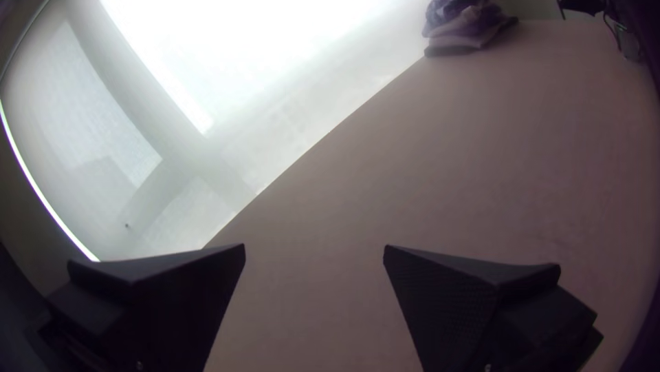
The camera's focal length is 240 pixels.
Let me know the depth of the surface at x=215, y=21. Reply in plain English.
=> Relative to the camera, the surface at x=215, y=21 sits at a depth of 49.5 centimeters.
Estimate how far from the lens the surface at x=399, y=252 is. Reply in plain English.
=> In camera coordinates, the surface at x=399, y=252 has a depth of 8.8 centimeters.
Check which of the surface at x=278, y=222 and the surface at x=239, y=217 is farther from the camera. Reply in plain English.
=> Between the surface at x=278, y=222 and the surface at x=239, y=217, the one lying at greater depth is the surface at x=239, y=217.
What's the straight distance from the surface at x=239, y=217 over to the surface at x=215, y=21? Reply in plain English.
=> The surface at x=215, y=21 lies at a distance from the surface at x=239, y=217 of about 53.9 centimeters.
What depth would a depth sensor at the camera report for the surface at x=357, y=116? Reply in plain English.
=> The distance from the camera to the surface at x=357, y=116 is 46.9 centimeters.
